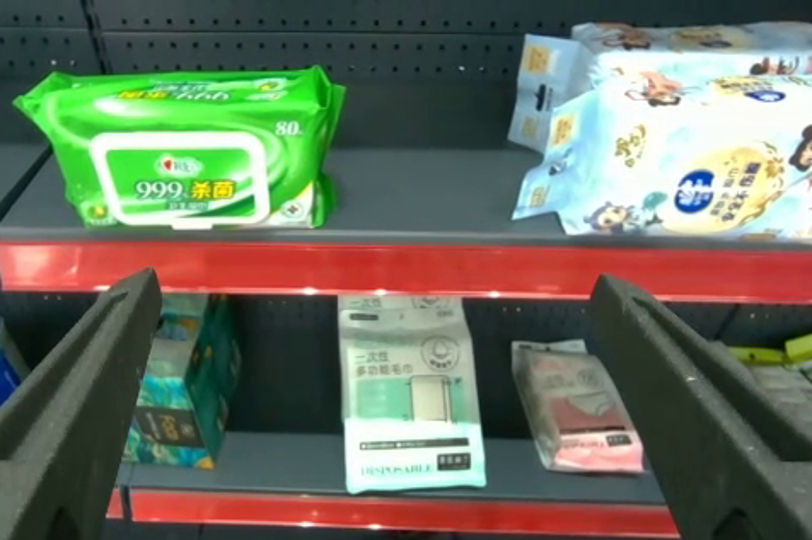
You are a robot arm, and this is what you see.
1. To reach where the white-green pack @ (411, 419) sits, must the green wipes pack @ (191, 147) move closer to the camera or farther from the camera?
Farther.
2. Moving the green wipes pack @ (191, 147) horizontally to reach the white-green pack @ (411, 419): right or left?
Right.
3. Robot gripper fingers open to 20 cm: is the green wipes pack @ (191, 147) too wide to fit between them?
No.
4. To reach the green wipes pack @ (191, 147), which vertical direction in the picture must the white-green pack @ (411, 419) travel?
Up.
